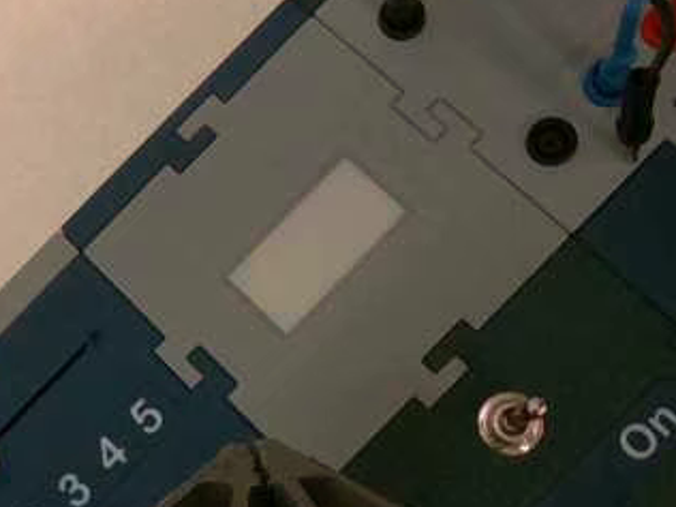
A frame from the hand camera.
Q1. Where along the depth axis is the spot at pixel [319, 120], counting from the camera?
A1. 11.0 in

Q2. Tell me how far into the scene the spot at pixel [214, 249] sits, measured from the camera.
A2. 10.8 in

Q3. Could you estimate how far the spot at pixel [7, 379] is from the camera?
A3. 10.5 in

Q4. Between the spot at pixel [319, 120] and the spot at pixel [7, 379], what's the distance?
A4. 4.8 in

